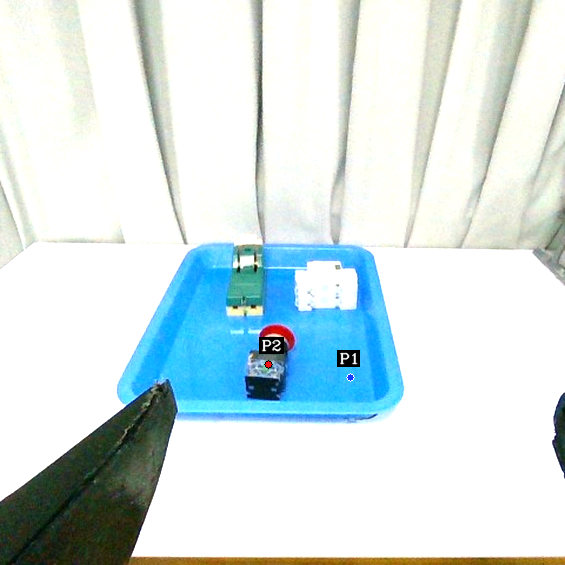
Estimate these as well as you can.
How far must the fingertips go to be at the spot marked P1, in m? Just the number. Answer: 0.403
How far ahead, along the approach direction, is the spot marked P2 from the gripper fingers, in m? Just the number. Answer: 0.286
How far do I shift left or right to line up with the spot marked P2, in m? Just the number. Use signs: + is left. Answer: 0.052
